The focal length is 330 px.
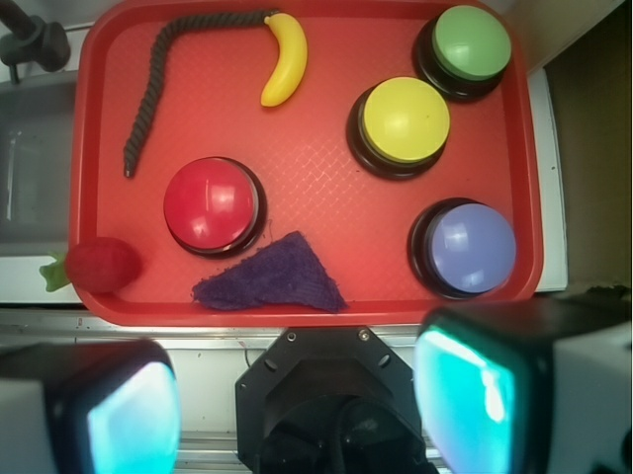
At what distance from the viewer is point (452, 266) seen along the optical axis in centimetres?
25.4

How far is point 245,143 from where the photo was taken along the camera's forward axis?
0.958 feet

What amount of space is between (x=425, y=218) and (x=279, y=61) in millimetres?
184

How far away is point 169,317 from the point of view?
0.894 ft

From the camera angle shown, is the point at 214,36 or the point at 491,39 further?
the point at 214,36

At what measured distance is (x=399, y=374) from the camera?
10.71 inches

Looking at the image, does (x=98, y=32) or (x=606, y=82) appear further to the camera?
(x=98, y=32)

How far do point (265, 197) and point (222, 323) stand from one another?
11.5 centimetres

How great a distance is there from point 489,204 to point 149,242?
0.309 meters

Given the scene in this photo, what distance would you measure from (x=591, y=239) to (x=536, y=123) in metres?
0.121

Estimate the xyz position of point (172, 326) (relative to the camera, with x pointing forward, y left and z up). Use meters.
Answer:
(0.274, 0.109, -0.072)

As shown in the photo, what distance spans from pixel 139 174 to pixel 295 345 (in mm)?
204

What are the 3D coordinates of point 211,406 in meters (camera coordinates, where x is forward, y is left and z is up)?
(0.283, 0.079, -0.146)

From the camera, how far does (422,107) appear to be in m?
0.255

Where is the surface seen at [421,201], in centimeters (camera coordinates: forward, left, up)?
(29.2, -10.9, 3.6)

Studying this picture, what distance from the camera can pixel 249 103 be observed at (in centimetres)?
29.4

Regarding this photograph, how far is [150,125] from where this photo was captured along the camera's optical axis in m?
0.291

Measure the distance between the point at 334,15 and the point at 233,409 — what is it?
0.374m

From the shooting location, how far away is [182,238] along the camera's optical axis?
262mm

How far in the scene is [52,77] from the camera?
0.295m
